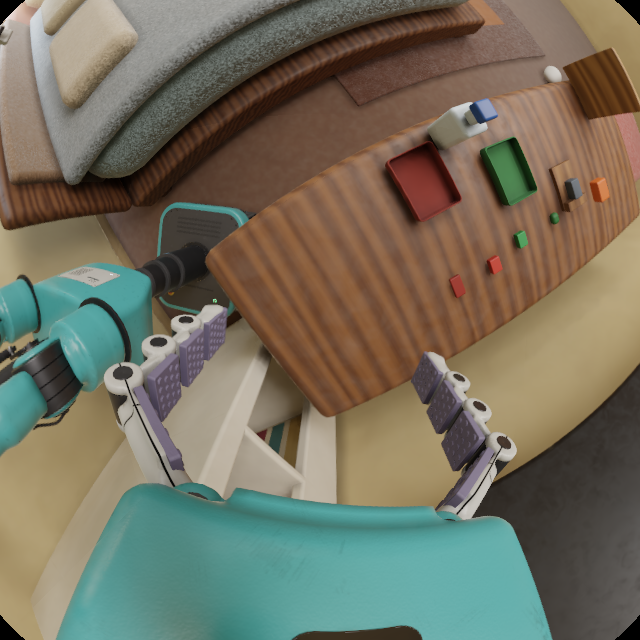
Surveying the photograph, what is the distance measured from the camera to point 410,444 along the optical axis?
0.755 m

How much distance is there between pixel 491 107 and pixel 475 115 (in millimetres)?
32

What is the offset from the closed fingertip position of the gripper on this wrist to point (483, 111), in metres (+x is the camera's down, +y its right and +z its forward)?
(-0.324, 0.239, 0.097)

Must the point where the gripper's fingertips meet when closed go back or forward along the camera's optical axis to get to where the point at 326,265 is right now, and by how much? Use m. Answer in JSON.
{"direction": "forward", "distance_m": 0.385}

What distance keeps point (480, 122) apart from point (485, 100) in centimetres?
4.0

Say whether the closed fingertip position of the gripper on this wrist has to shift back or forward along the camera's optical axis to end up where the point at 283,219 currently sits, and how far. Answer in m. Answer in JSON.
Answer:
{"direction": "forward", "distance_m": 0.351}

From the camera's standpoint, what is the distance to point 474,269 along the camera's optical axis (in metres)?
0.521

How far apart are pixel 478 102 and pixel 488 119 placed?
0.030 m

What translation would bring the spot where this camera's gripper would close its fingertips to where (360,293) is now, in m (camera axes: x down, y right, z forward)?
(-0.072, 0.084, 0.406)

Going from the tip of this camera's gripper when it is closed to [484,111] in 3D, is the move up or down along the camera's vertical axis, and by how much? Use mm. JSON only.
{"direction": "up", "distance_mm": 324}

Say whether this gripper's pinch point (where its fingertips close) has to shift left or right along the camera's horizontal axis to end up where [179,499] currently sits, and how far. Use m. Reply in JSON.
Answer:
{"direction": "left", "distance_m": 0.026}

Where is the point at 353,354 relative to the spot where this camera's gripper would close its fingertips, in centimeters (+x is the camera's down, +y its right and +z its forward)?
(6.6, 7.6, 46.4)

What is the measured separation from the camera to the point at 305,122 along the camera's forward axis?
1083mm

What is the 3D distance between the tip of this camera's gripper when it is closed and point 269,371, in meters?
0.897

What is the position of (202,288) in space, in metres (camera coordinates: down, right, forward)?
(-0.155, -0.578, 1.197)

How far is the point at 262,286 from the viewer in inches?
21.88

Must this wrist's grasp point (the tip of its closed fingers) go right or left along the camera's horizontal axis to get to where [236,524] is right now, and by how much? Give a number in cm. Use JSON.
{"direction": "left", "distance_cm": 1.6}

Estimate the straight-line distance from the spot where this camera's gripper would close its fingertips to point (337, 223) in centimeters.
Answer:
41.0

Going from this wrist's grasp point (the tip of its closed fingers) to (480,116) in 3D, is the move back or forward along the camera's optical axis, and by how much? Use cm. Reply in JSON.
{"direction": "forward", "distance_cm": 10.6}

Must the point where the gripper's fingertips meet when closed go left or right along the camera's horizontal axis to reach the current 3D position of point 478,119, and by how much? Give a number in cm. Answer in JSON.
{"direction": "right", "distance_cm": 23.8}
